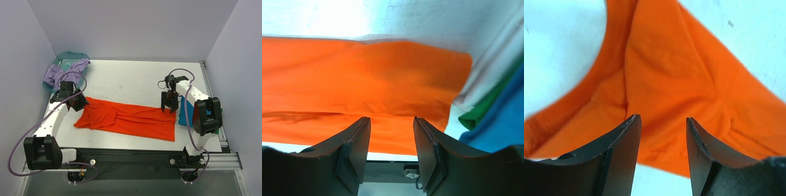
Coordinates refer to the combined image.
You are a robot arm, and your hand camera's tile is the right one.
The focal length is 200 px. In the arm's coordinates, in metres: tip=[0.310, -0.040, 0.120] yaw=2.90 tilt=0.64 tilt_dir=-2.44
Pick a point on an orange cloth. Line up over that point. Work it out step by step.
Orange cloth: pixel (670, 71)
Spot straight below the gripper: (633, 85)
Offset right in the image ≈ 0.045 m
Offset up in the image ≈ 0.012 m
Image right, in the arm's axes = (cos(yaw), sin(yaw)) = (cos(2.90), sin(2.90)) = (-0.971, 0.239)
Image up, in the arm's axes = (-sin(yaw), cos(yaw)) = (-0.239, -0.971)
Move = offset right * image right + offset up * image up = 0.045 * (-0.971, 0.239) + 0.012 * (-0.239, -0.971) = (-0.047, -0.001) m
Goal = tip + move = (0.310, -0.040) + (-0.047, -0.001) = (0.263, -0.041) m
Distance to move = sqrt((-0.047)^2 + (-0.001)^2) = 0.047 m
Lined up before moving (within 0.02 m)? 0.047 >= 0.02, so no
